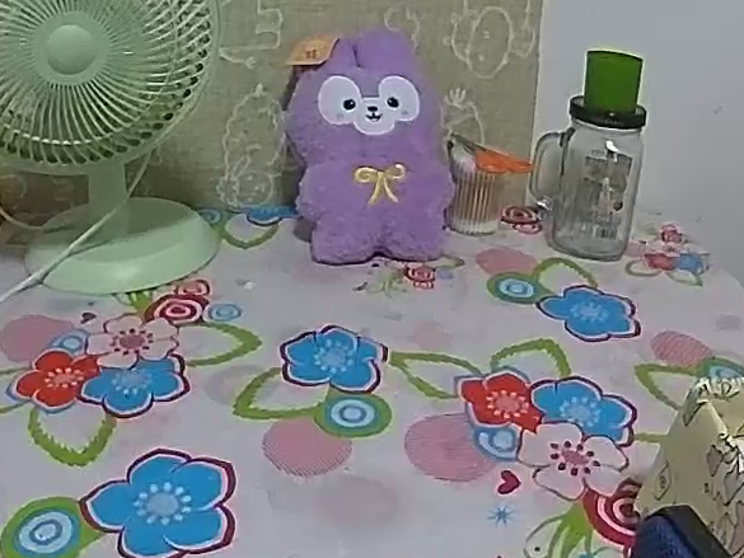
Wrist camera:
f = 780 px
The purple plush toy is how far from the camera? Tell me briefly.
It's 0.672 metres away.
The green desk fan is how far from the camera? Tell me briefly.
It's 0.495 metres away.
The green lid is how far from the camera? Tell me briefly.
It's 0.630 metres away.
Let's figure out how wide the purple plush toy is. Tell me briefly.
Probably around 0.126 metres.
